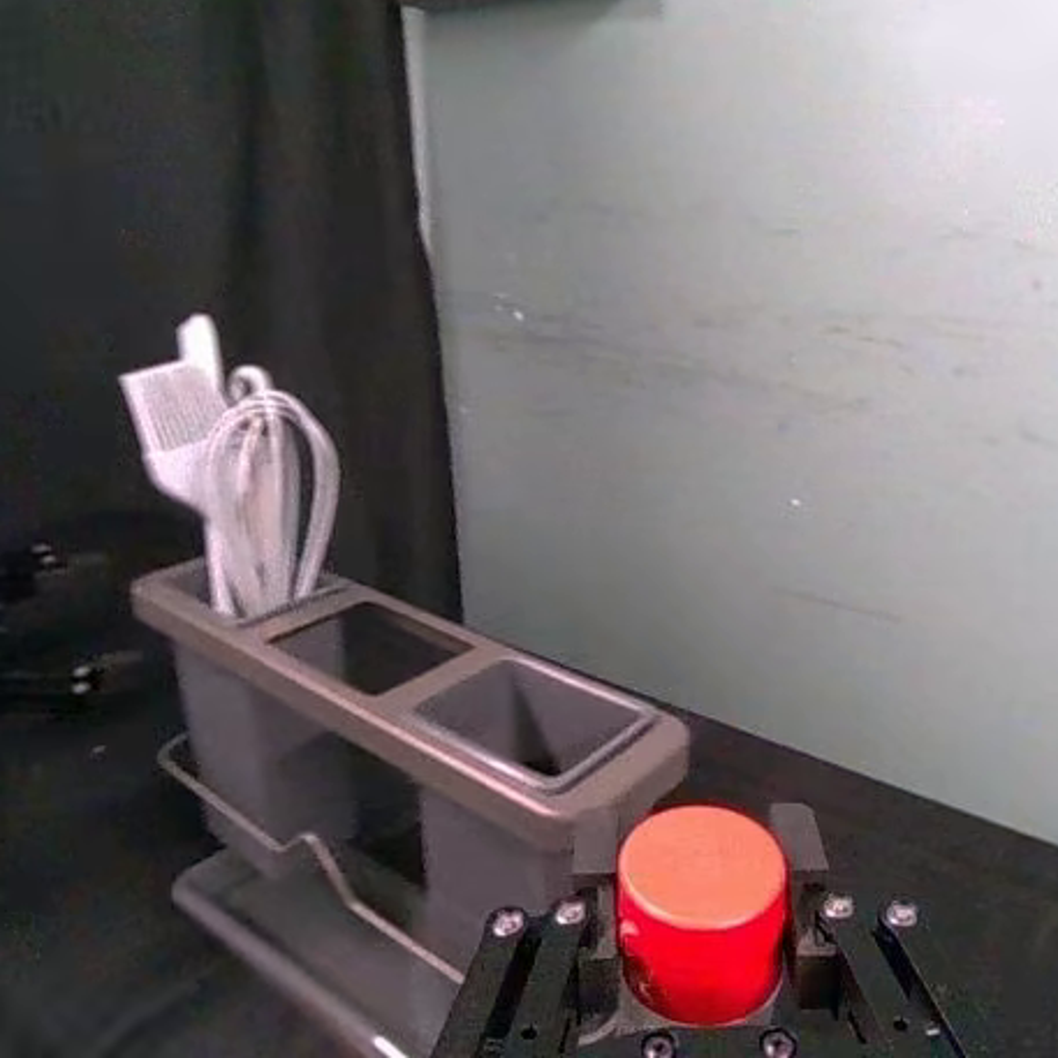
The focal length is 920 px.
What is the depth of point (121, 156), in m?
0.795
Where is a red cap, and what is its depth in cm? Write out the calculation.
Location: (704, 873)
Edges: (619, 915), (785, 915)
Apparent size = 785 − 619 = 166 px
True size ≈ 2.4 cm
Depth = focal length × true size / apparent size = 920 × 2.4 / 166 = 13.3 cm
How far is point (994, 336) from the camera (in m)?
0.695
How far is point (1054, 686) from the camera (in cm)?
75.2
